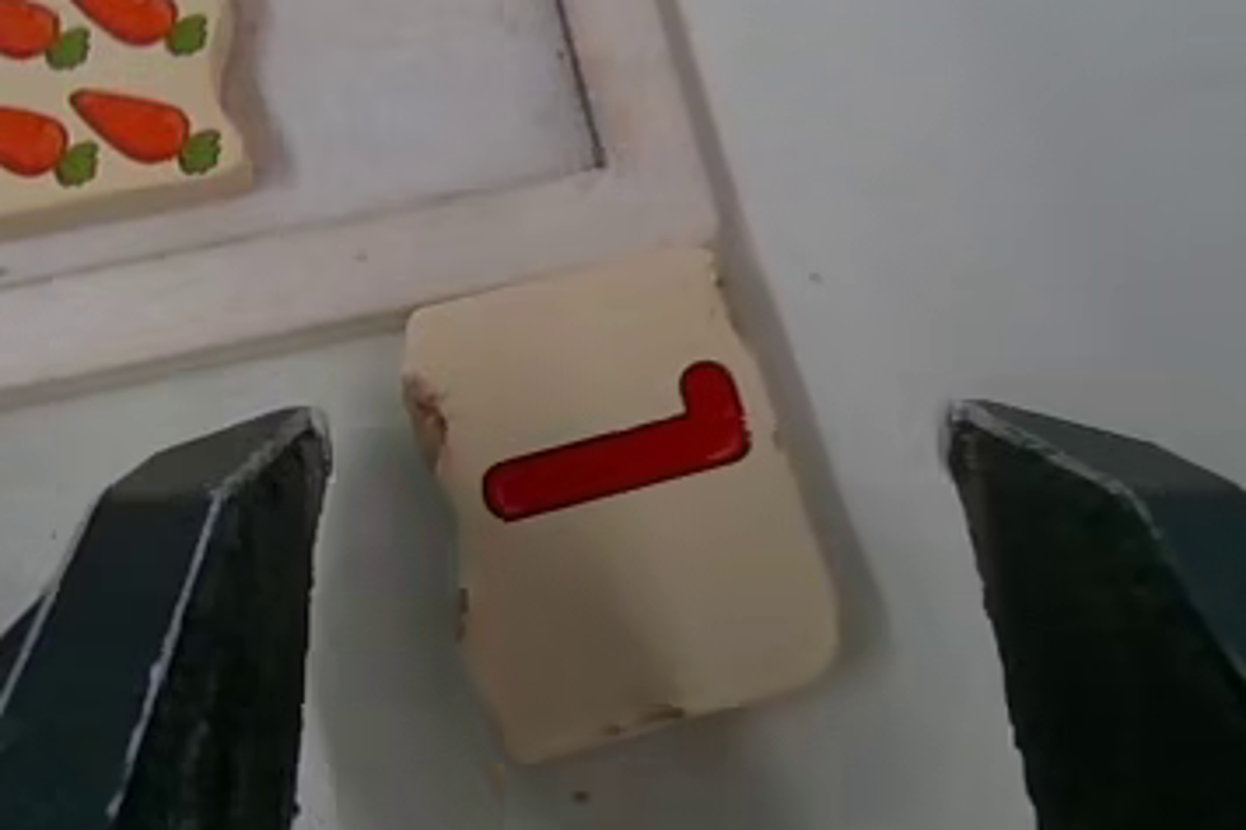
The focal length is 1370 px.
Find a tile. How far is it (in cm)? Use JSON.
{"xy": [638, 565], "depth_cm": 10.2}
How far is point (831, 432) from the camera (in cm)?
10.8
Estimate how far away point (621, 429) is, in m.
0.106
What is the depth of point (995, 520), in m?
0.101
